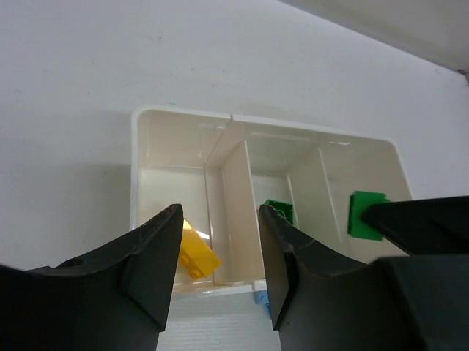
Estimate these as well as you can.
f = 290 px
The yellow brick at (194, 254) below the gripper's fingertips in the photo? Yes.
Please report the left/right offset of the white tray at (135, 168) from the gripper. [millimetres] 63 mm left.
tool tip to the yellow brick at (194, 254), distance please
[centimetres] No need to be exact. Around 11 cm.
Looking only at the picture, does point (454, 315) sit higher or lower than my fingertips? Lower.
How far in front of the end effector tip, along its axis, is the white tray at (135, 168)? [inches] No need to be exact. Around 2 in.
